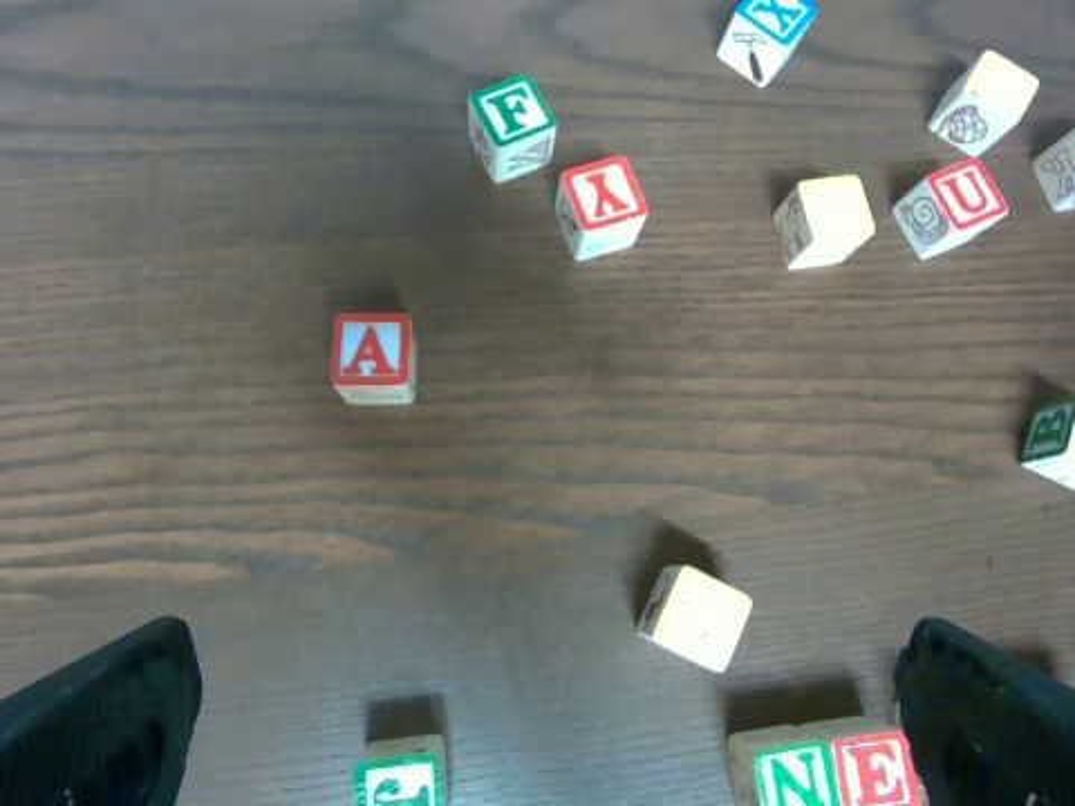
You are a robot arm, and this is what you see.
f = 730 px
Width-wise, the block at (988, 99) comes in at 3 centimeters.
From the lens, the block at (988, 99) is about 34 centimeters away.
